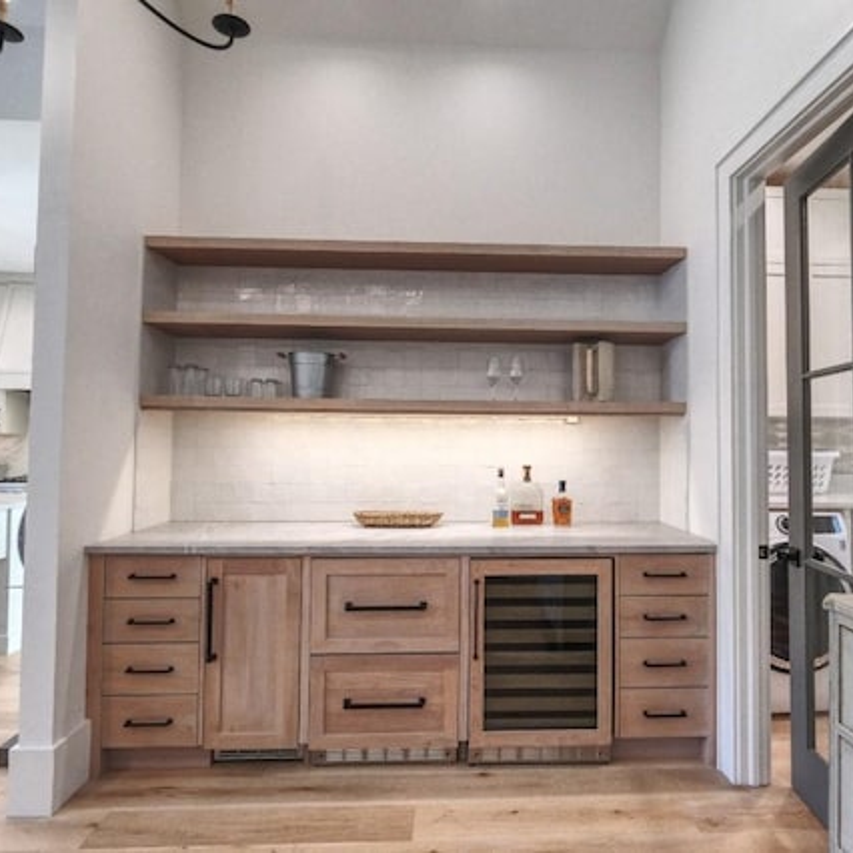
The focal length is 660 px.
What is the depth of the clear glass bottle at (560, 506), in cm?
303.7
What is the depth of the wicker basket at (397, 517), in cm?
284.4
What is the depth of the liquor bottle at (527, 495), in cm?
304.1
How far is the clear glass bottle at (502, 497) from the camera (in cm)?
302.1
